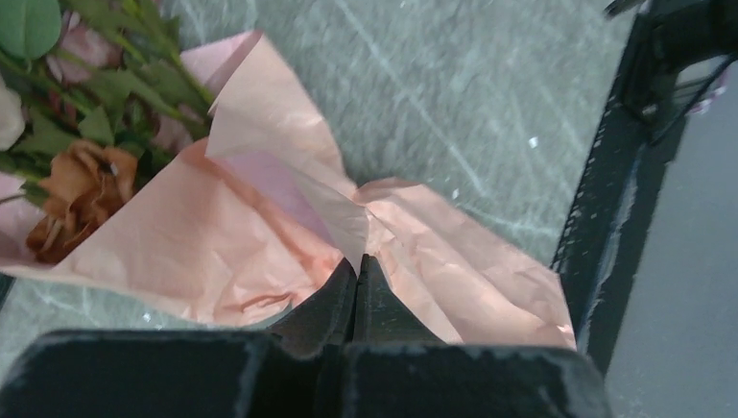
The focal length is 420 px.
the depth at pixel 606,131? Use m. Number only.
0.446
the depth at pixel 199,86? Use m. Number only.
0.269
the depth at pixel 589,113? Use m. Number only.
0.440
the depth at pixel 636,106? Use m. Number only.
0.456
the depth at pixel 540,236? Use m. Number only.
0.413
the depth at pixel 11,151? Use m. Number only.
0.213
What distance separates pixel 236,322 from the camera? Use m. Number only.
0.257
